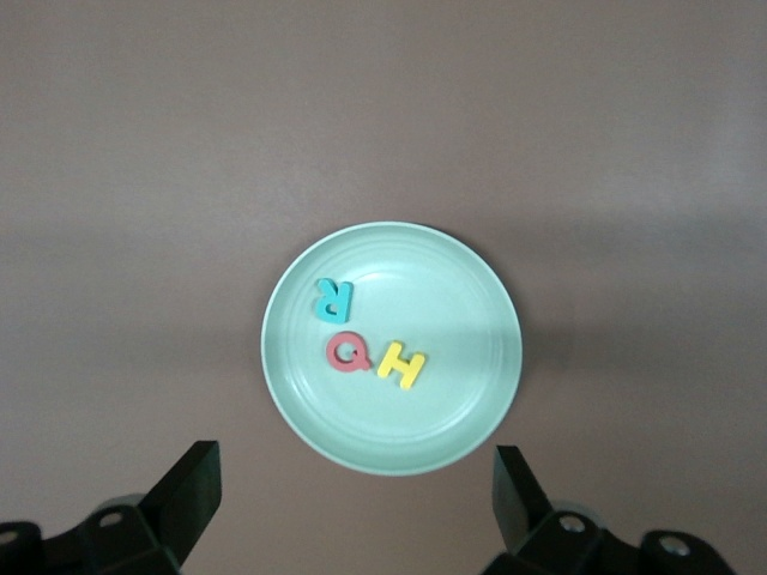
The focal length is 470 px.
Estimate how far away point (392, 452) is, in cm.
37.7
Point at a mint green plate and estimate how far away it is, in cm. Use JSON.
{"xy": [427, 294], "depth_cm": 36.4}
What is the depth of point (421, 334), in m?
0.37
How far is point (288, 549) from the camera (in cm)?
41.4
